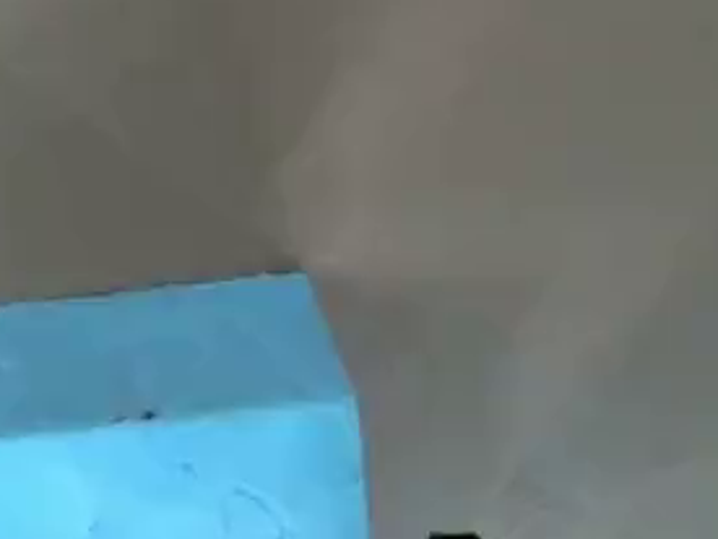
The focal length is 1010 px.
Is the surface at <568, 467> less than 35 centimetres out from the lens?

Yes.

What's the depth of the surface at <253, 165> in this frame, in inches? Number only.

7.0

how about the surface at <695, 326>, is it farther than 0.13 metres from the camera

Yes.

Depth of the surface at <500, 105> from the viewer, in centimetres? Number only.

18.3

